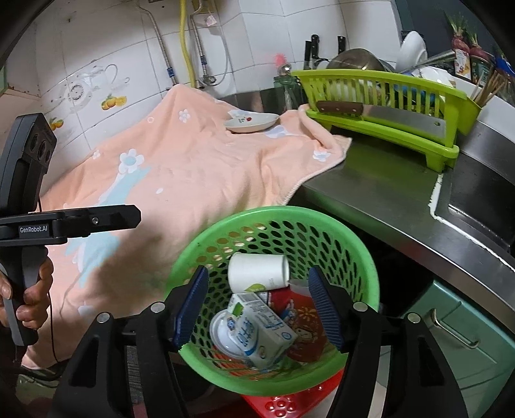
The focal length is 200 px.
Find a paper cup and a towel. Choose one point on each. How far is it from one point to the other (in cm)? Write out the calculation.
Paper cup: pixel (257, 270), depth ~ 29.1 cm
Towel: pixel (193, 167), depth ~ 43.1 cm
Difference across the image ~ 24.5 cm
Depth difference = 43.1 - 29.1 = 14.0 cm
Total distance = sqrt(difference across the image**2 + depth difference**2) = sqrt(24.5**2 + 14.0**2) = 28.2 cm
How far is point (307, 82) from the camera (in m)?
0.394
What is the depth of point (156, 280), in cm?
28.4
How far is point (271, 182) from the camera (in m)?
0.344
